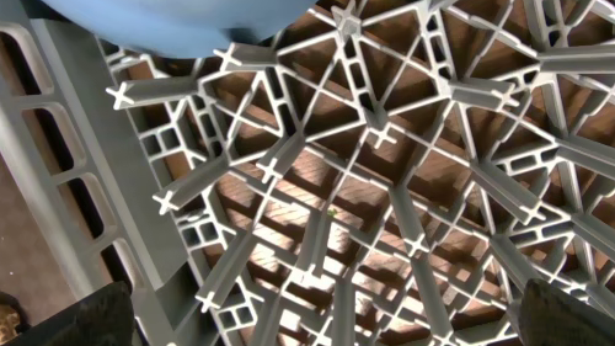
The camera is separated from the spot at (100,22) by 173 millimeters.
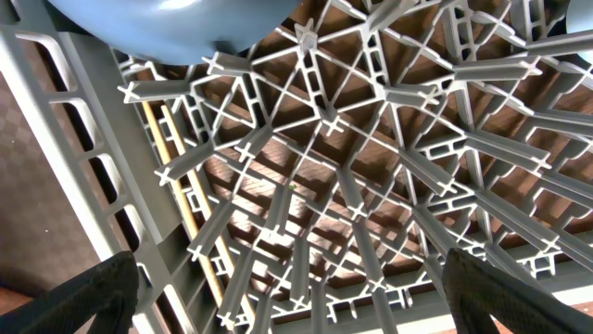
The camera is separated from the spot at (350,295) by 287 millimeters.
